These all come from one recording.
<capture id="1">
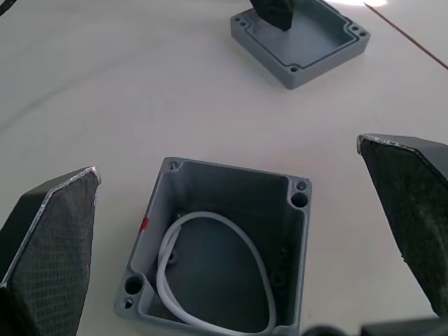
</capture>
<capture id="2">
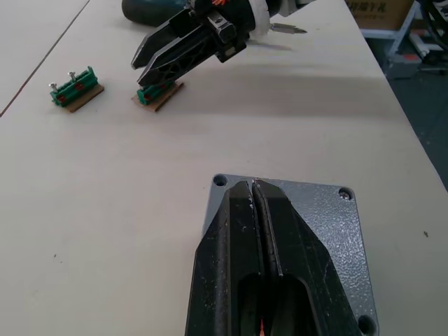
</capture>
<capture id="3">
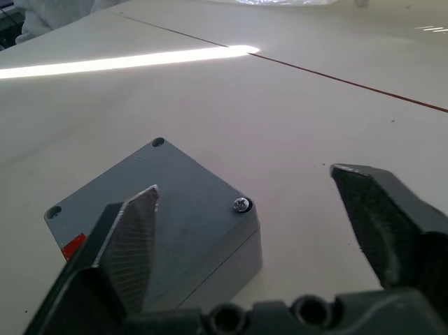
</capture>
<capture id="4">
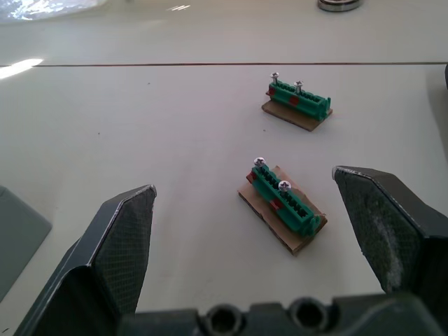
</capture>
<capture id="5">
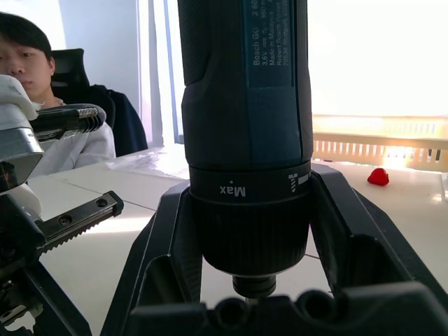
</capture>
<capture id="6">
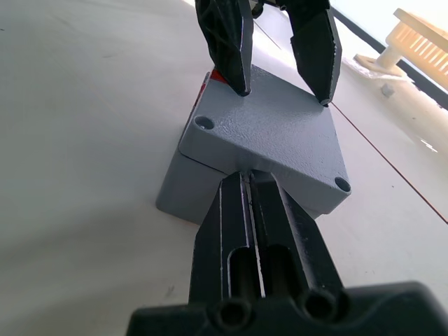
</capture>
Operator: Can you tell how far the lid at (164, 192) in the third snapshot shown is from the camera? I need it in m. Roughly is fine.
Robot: 0.12
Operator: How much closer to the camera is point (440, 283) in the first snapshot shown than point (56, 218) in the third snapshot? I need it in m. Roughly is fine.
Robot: 0.05
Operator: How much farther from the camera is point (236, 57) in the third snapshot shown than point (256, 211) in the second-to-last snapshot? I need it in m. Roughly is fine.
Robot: 0.25
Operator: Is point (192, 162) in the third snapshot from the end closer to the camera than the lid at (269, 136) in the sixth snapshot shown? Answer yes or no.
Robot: no
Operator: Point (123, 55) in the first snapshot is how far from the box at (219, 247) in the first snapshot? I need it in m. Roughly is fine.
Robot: 0.18
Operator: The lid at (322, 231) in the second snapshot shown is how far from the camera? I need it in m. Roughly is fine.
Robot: 0.14
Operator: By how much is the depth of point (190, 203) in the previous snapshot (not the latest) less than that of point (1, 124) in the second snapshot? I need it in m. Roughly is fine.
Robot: 0.17
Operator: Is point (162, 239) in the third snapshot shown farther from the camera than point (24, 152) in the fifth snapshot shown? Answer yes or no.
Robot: yes
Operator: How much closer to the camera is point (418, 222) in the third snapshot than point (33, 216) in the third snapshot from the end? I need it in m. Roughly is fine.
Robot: 0.10
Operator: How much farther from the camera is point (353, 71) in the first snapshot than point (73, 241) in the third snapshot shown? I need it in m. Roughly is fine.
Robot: 0.20
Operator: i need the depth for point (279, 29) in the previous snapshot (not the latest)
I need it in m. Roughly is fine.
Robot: 0.06
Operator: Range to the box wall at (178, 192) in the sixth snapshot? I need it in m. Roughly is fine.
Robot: 0.12
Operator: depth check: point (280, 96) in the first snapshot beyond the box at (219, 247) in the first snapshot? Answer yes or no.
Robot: yes
